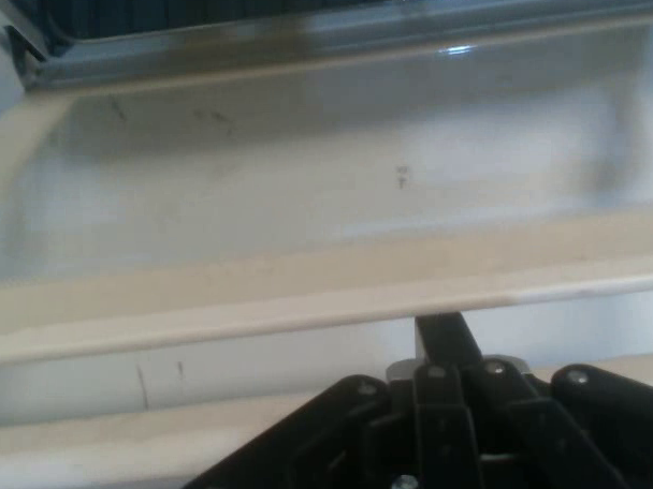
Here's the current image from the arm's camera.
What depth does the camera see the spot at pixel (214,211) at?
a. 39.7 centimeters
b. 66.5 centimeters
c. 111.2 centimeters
a.
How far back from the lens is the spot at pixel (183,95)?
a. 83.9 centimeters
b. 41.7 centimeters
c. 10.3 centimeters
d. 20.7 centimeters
b.
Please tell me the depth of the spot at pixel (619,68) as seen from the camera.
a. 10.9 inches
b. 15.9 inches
b.
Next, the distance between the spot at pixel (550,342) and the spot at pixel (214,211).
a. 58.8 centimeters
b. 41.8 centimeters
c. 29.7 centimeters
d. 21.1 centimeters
d.
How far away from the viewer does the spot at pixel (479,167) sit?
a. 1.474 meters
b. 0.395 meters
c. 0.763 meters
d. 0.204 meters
b.
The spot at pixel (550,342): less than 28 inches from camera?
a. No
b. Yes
b.
